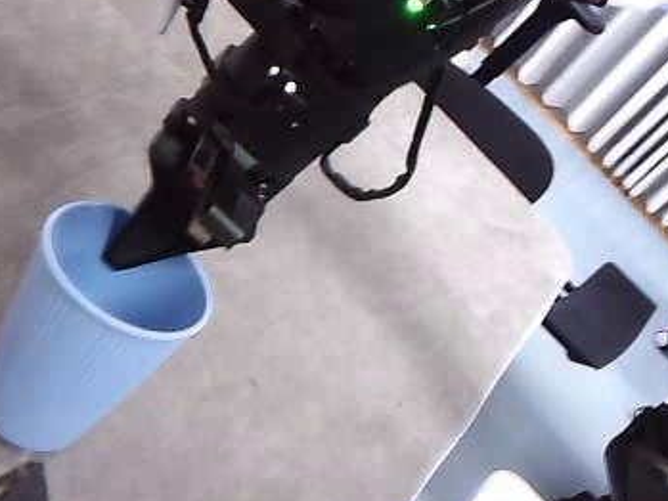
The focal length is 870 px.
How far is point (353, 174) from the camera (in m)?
0.781
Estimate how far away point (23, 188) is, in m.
0.542
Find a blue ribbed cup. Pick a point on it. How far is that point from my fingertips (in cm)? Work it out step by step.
Where the fingertips would meet: pixel (339, 486), depth ≈ 13.3 cm
Blue ribbed cup: pixel (89, 329), depth ≈ 35.7 cm
Forward = object depth - fingertip depth = 35.7 - 13.3 = 22.4 cm
Right of the fingertips ≈ -10.3 cm
Down from the fingertips ≈ -1.9 cm
Total distance = sqrt(forward^2 + right^2 + down^2) = sqrt(22.4^2 + (-10.3)^2 + (-1.9)^2) = 24.7 cm
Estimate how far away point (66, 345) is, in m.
0.367
